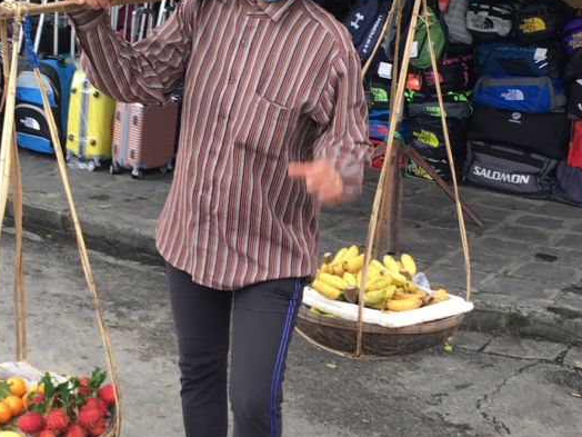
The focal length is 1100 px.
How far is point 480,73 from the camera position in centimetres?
765

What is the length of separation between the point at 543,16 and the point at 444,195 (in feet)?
4.54

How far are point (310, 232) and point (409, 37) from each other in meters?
0.79

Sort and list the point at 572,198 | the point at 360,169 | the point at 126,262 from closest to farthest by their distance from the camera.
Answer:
1. the point at 360,169
2. the point at 126,262
3. the point at 572,198

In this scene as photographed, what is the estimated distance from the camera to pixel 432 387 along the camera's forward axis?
4.55 m

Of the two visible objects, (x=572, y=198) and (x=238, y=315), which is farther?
(x=572, y=198)

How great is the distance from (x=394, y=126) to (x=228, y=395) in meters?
1.00

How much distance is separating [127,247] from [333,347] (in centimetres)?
278

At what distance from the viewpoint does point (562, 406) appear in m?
4.45

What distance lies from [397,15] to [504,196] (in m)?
3.86

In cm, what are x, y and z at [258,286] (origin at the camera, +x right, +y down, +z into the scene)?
(-9, 18, 291)

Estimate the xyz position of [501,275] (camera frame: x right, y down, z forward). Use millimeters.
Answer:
(1108, 298, 5746)

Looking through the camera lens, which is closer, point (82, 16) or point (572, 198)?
point (82, 16)

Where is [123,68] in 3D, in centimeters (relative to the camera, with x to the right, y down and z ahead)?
(-43, -39, 289)

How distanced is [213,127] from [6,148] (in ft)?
1.91

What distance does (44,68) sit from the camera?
7.58m

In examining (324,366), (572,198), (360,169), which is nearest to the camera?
(360,169)

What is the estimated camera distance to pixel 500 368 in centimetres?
482

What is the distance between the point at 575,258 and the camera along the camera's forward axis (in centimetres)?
611

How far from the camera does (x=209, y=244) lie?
9.54ft

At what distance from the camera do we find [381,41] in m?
4.24

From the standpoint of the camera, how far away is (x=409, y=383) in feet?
15.0

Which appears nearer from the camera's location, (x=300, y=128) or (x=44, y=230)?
(x=300, y=128)
